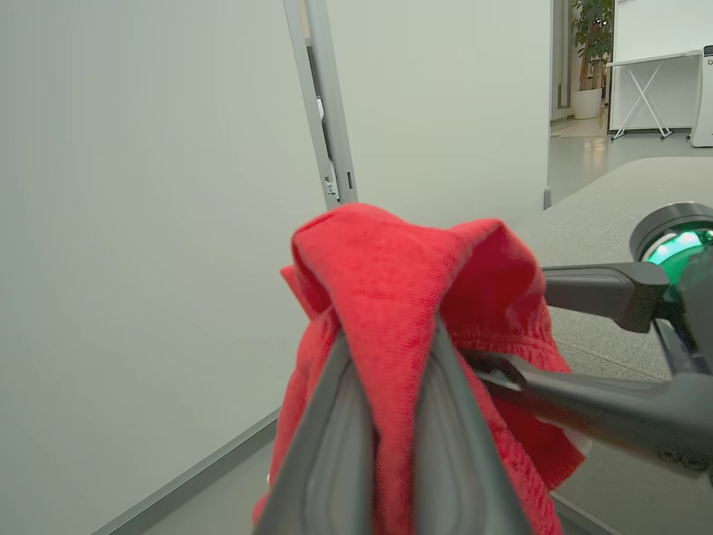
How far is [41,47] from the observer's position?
409 mm

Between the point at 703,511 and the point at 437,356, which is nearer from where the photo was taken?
the point at 437,356

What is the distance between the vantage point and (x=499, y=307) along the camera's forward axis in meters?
0.119

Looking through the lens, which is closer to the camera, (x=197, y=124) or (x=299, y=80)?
(x=197, y=124)

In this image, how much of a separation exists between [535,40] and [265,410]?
1.237 meters

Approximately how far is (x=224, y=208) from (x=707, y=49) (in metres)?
3.011

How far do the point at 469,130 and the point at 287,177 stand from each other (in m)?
0.542

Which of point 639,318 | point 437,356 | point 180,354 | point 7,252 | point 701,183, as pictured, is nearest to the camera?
point 437,356

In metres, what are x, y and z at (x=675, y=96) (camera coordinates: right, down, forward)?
(2.410, -1.296, 2.484)

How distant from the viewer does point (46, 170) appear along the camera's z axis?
1.443 ft

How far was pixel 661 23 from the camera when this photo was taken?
233.4cm

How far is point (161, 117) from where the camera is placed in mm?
505

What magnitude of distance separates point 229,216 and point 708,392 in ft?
1.960

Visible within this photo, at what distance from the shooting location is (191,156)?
54.1 cm

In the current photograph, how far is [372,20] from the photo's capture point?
66.9 centimetres

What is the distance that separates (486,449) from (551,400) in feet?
0.175

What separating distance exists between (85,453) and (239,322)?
0.273m

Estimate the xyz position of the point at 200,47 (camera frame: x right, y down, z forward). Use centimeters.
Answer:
(-22.1, -31.1, 51.4)

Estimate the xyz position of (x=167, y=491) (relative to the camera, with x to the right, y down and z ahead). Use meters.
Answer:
(-0.314, 0.373, 0.625)

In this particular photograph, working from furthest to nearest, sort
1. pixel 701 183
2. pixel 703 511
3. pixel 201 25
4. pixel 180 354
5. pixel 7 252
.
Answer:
pixel 701 183 > pixel 180 354 > pixel 201 25 > pixel 7 252 > pixel 703 511

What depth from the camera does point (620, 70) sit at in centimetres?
276.6

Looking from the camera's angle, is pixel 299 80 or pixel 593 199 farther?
pixel 593 199

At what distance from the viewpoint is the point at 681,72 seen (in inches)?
94.13
